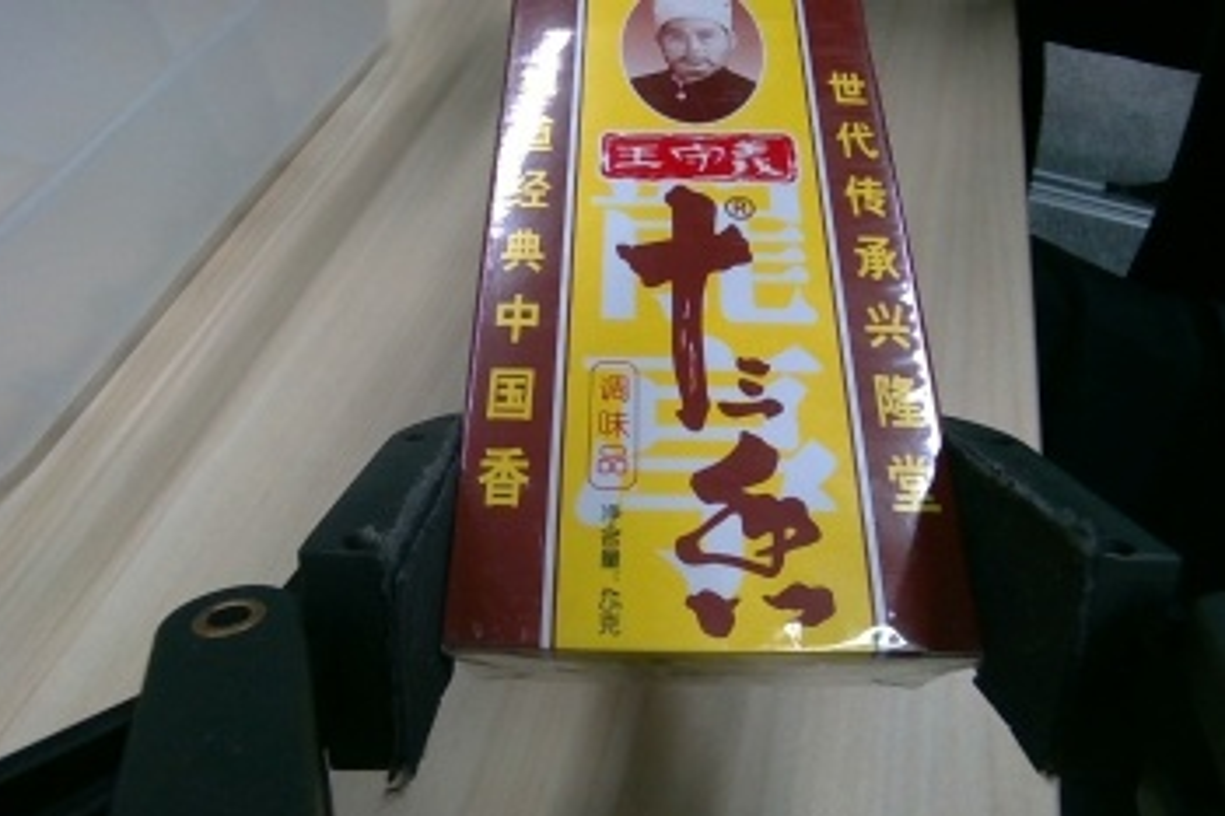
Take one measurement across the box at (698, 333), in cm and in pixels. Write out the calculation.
True size ≈ 5.5 cm
Edges: (477, 326), (921, 341)
Apparent size = √((921 − 477)² + (341 − 326)²) = 444 px
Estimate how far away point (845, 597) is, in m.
0.081
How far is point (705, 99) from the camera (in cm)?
11.2
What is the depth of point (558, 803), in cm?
13.8
